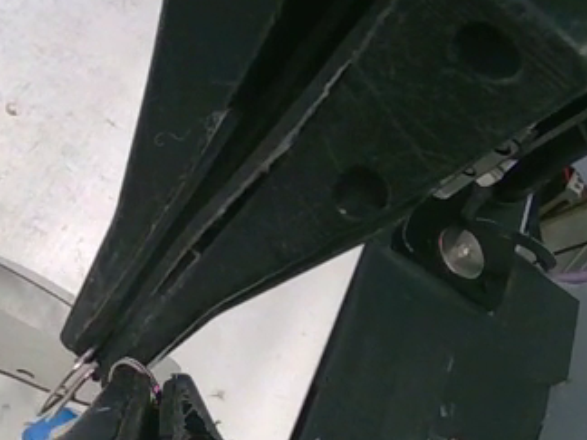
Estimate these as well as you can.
Of the pair the spot at 379,399 and the spot at 437,163, the one farther out is the spot at 379,399.
Of the pair the spot at 127,435 and the spot at 221,248, the one farther out is the spot at 221,248.
By my estimate, the spot at 421,42 is 9.6 cm from the camera.
The spot at 383,125 is at a depth of 10.9 cm.
The spot at 441,134 appears at a camera distance of 10.4 cm.
